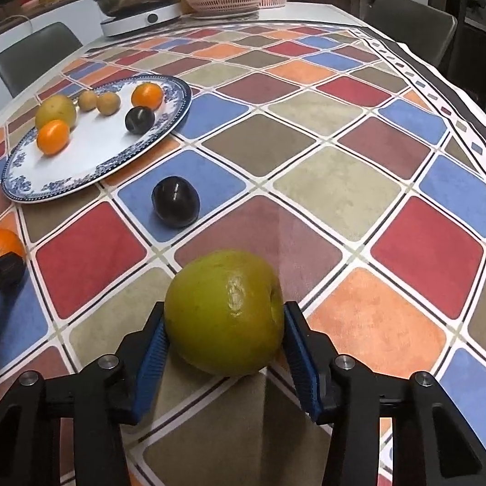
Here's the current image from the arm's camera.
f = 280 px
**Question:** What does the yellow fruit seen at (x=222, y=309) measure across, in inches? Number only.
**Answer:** 1.7

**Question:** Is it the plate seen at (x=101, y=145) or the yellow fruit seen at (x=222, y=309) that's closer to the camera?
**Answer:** yellow fruit

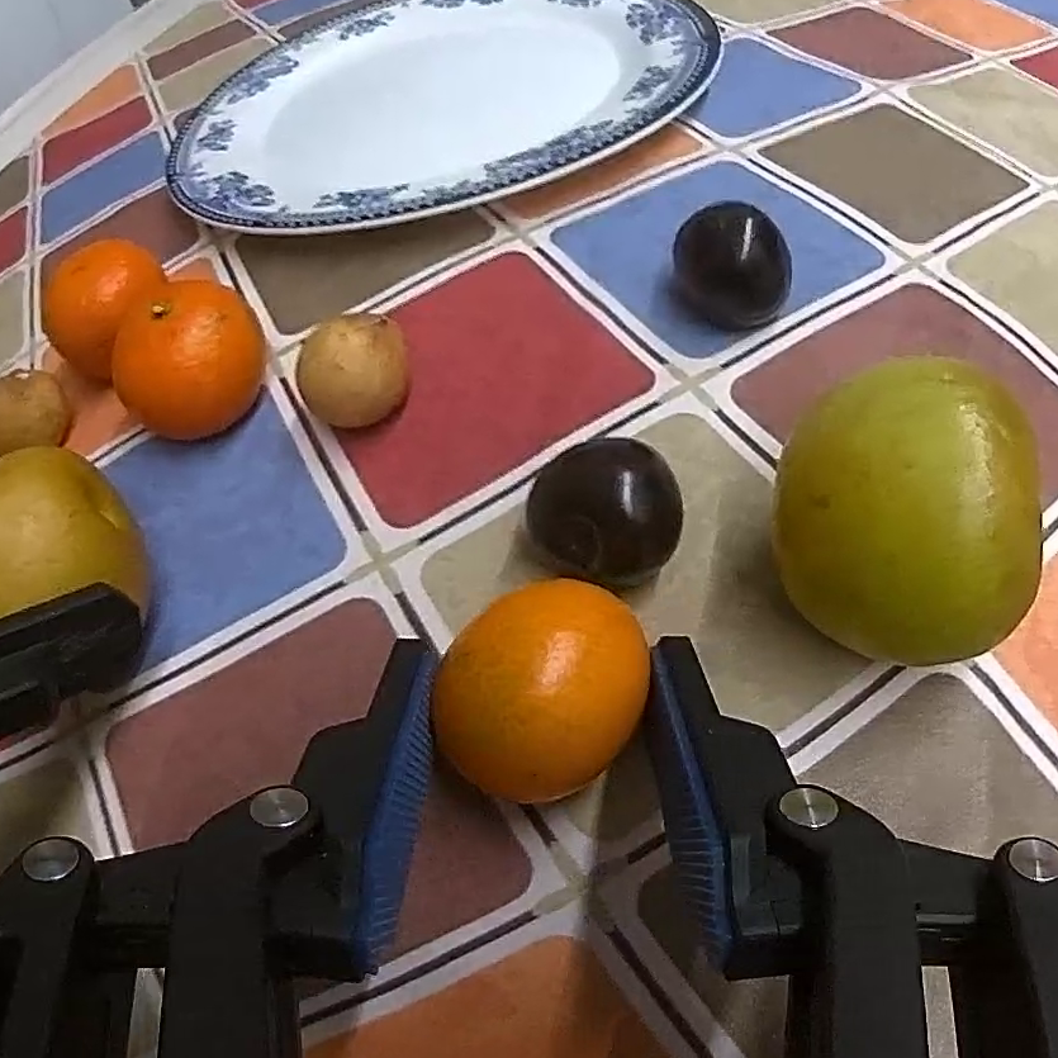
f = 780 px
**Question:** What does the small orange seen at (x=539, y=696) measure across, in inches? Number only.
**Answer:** 1.3

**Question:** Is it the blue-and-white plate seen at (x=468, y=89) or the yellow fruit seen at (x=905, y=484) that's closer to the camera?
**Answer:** yellow fruit

